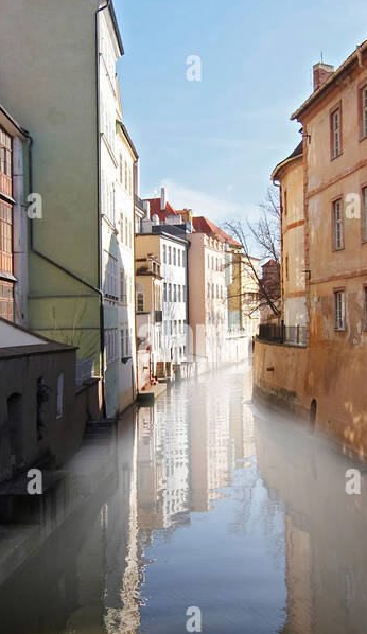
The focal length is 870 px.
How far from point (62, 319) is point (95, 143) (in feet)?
18.3

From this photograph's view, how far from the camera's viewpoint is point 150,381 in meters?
48.5

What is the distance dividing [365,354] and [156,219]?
5119 cm

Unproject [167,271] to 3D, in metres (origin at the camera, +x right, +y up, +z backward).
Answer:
(-1.12, 3.02, -59.91)

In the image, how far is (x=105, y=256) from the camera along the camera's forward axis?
28971mm

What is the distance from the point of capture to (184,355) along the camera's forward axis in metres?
64.9

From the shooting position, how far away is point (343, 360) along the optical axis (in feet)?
84.8

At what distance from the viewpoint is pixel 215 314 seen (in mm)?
73658

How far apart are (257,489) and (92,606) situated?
9.28 m

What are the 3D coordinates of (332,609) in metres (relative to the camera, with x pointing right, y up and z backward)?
(2.06, -4.03, -11.64)

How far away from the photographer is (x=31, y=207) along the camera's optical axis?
1081 inches

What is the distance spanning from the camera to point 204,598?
39.5 feet

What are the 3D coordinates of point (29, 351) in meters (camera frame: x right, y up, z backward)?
(-3.10, -0.71, -17.49)

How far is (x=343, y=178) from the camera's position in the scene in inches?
1041

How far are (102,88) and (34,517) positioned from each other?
59.2 feet

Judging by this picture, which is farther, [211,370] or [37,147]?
[211,370]

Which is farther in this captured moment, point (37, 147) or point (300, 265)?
point (300, 265)

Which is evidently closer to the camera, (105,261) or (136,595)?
(136,595)

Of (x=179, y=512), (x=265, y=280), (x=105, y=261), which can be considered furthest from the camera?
(x=265, y=280)

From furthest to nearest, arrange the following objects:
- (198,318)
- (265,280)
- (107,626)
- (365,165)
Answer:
(198,318) > (265,280) > (365,165) > (107,626)

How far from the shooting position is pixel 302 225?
33.4 meters

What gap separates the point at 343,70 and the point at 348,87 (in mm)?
574

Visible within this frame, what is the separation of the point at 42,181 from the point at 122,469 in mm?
9968
